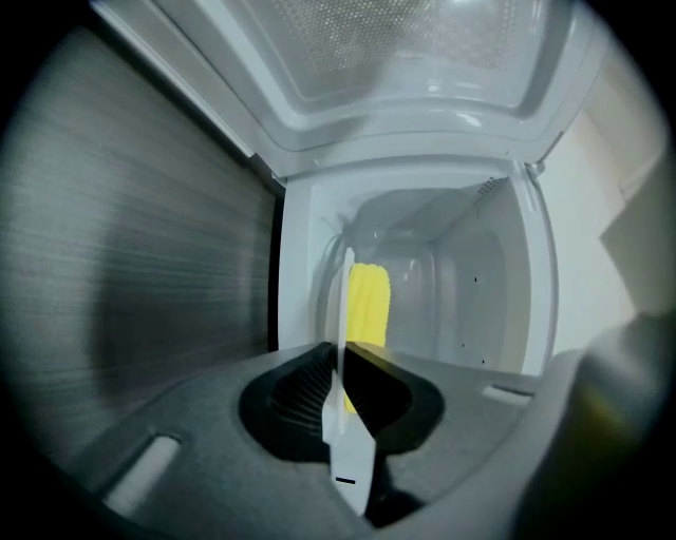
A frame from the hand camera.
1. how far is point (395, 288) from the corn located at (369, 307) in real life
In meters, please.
Close to 0.241 meters.
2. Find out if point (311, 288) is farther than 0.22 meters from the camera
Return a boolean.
false
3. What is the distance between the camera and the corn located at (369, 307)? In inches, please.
It's about 5.6 inches away.
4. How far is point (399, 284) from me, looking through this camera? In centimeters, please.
It's about 35.6 centimeters away.
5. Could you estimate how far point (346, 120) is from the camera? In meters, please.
About 0.078 meters.
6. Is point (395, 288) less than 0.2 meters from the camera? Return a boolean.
false
